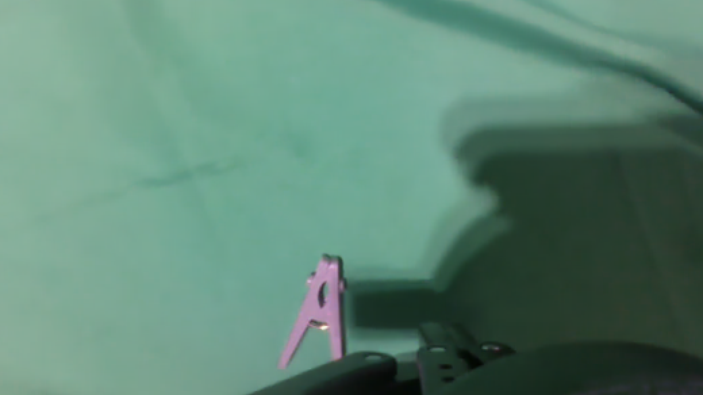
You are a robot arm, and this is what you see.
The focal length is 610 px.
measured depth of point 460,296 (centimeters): 28
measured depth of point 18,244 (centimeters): 28
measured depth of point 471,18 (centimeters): 26
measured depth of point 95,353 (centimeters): 29
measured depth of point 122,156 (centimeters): 27
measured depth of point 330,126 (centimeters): 27
